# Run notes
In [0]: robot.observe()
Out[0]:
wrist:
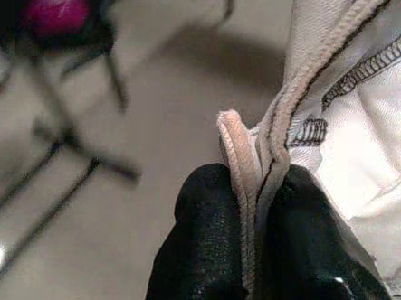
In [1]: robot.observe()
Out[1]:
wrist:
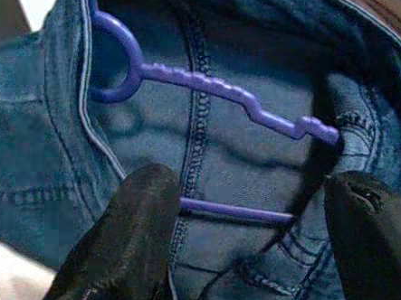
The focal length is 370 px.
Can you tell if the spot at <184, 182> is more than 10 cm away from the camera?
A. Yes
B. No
A
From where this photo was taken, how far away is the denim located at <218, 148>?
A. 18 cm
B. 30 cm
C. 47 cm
A
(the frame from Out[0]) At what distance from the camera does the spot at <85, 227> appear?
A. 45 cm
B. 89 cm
B
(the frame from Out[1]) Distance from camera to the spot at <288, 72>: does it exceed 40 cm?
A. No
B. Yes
A
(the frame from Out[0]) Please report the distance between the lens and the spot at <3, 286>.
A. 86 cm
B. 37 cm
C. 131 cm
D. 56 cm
A
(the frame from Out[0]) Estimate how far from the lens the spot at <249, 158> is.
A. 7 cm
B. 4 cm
A
